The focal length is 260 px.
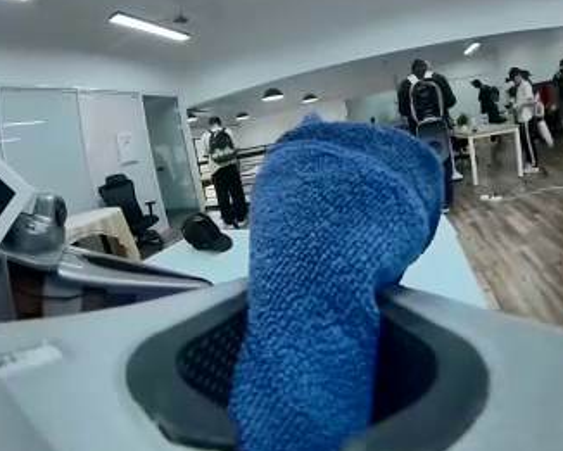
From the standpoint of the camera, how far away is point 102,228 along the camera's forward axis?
2.400 m

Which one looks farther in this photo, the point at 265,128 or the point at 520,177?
the point at 265,128

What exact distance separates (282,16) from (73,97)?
334.9 cm

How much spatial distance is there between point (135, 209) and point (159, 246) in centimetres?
60.1

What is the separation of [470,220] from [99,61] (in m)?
5.289

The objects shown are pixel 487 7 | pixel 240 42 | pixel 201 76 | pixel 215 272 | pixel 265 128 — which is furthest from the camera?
pixel 265 128

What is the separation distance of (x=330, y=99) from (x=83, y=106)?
17.393 feet

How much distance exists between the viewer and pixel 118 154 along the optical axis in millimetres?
3507

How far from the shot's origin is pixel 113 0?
2.494 m

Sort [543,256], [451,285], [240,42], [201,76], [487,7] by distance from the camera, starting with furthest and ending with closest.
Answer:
[201,76] → [240,42] → [487,7] → [543,256] → [451,285]

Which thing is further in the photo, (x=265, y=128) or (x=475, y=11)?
(x=265, y=128)

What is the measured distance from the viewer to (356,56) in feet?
10.449

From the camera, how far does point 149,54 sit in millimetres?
3839

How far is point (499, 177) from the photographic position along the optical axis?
9.612 ft

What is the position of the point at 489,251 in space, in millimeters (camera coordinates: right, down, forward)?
(1576, 296, 1703)

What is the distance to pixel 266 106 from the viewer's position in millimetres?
5591

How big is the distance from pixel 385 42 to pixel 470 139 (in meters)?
1.880

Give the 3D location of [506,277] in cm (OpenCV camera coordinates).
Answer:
(143.8, 43.8, 139.9)

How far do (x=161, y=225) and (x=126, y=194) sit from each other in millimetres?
986

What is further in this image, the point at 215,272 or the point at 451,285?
the point at 215,272

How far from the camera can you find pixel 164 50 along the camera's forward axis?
408.1 centimetres

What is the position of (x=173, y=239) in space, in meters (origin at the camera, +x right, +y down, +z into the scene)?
(-1.606, 0.250, 3.919)

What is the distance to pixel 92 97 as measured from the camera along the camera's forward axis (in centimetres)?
302.6
